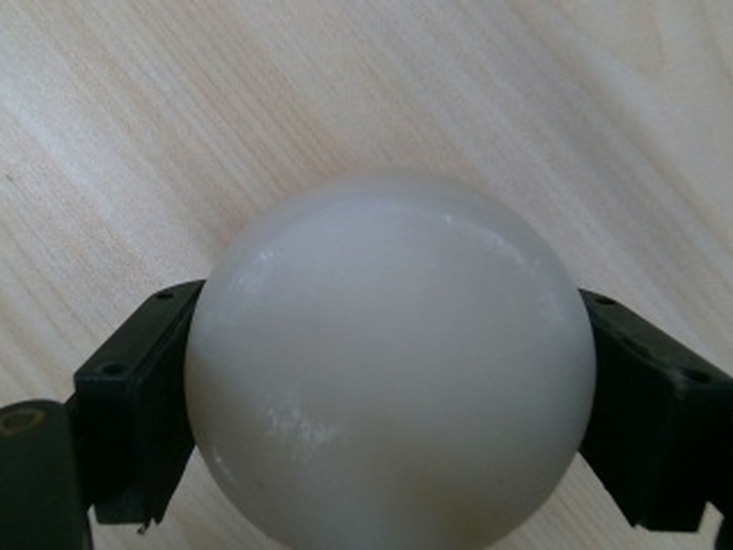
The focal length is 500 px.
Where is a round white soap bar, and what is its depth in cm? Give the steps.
Position in the image: (390, 354)
Edge pixels: (188, 360), (594, 360)
Span in pixels = 594 - 188 = 406 px
True span ~ 6.4 cm
Distance = focal length * true span / span in pixels = 500 * 6.4 / 406 = 7.9 cm
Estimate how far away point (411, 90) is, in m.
0.123
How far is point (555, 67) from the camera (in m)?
0.123
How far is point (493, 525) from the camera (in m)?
0.076
